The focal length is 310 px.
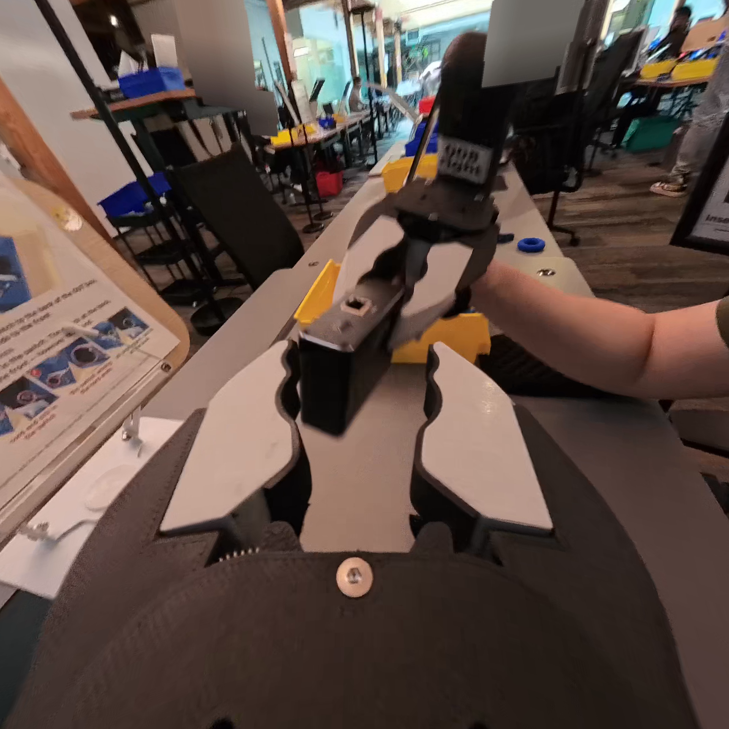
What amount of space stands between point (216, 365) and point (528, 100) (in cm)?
207.5

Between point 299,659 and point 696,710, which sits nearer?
point 299,659

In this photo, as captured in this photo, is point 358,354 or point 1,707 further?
point 1,707

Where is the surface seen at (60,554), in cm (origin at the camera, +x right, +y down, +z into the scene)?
(-34.6, 21.6, 34.8)

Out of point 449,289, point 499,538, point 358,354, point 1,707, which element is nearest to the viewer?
point 499,538

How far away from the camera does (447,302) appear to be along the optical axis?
190 mm

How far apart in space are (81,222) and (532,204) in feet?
4.029

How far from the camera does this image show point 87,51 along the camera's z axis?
388.3 centimetres

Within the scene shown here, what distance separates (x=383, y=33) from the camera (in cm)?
494.7

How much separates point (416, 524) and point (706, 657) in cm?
22.3

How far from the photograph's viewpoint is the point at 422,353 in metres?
0.483

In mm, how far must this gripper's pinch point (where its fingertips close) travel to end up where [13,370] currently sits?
326

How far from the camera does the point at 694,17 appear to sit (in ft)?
11.835

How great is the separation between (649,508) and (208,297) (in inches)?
86.91

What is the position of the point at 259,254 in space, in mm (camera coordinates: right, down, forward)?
(-353, -370, 1032)

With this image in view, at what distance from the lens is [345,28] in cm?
486.9

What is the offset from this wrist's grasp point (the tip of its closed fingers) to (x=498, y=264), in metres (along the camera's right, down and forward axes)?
(0.142, -0.096, 0.178)

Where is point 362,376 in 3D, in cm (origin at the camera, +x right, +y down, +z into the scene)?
(-0.1, 0.6, 16.3)

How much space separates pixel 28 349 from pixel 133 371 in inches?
3.14

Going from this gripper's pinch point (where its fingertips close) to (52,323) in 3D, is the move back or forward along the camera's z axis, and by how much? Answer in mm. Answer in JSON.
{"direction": "forward", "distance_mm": 149}

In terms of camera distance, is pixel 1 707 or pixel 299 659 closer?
pixel 299 659

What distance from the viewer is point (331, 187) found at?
166.80 inches

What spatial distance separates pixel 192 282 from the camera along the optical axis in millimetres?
2472

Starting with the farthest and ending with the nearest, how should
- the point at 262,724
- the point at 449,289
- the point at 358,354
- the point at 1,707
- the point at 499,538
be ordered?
the point at 1,707
the point at 449,289
the point at 358,354
the point at 499,538
the point at 262,724

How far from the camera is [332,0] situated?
472.4cm

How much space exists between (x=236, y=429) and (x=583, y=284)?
725 millimetres

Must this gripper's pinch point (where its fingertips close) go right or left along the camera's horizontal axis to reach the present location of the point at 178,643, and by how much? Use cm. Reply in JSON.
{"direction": "left", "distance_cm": 2.6}
